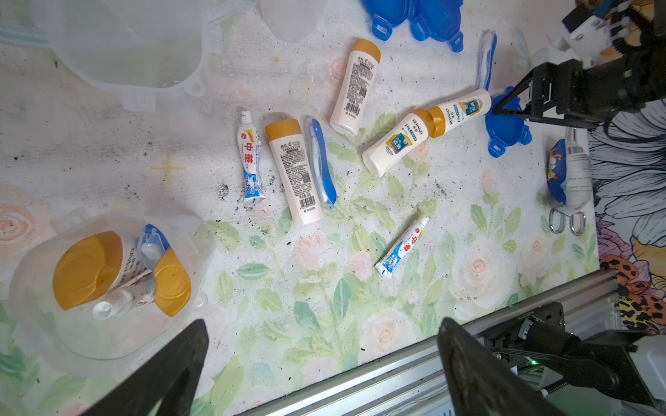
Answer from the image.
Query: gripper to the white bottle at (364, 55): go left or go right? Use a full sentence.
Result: The lateral correction needed for the white bottle at (364, 55) is to the right.
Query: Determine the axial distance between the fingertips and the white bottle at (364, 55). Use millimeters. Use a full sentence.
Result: Moving straight along its axis, the tool tip reaches the level of the white bottle at (364, 55) after 292 mm.
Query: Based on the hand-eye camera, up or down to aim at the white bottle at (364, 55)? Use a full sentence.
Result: Aiming the end effector at the white bottle at (364, 55) requires, in the camera image, a move up.
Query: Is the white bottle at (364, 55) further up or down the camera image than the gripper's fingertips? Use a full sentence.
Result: The white bottle at (364, 55) is further up in the camera image.
